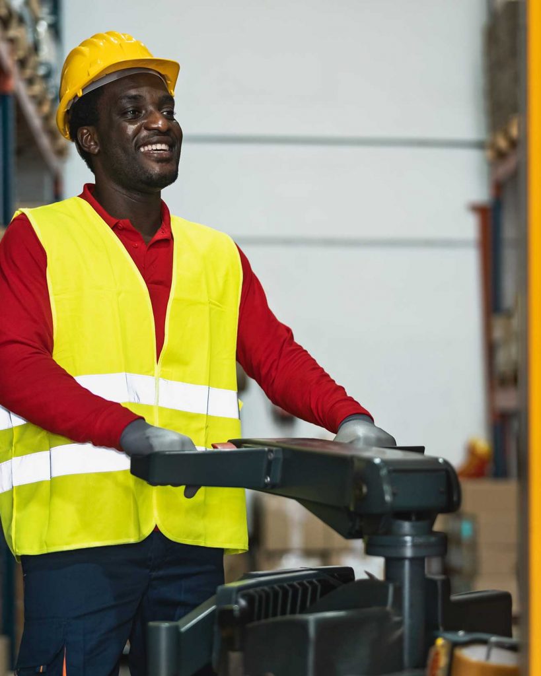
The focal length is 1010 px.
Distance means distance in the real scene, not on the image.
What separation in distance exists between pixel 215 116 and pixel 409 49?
197cm

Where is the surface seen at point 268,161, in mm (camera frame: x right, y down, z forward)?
(-18, -1615, 9234)

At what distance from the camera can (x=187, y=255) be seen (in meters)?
2.28

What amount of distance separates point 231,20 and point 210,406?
7603 millimetres

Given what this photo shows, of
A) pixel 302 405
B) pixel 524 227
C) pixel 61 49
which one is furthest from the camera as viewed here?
pixel 61 49

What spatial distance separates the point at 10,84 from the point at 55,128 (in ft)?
7.05

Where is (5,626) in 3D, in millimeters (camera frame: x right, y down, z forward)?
(-1278, 1394, 4875)

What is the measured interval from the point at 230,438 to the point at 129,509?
30 cm

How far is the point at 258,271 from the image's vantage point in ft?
30.1

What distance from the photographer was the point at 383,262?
367 inches

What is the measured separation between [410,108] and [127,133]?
758 cm

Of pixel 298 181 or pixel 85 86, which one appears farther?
pixel 298 181

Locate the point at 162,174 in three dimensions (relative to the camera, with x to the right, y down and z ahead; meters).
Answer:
(-0.24, -0.36, 2.24)

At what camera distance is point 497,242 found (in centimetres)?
938

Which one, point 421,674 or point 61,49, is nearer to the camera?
point 421,674

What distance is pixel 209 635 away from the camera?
1.51 m

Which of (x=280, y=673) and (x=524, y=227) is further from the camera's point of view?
(x=280, y=673)

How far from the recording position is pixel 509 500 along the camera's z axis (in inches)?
298

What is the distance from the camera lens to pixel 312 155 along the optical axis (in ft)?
30.5

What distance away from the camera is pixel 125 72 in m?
2.27

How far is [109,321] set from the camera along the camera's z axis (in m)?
2.09

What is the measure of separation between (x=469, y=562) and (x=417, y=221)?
336 centimetres

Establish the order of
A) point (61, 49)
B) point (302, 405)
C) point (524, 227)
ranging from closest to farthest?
point (524, 227)
point (302, 405)
point (61, 49)
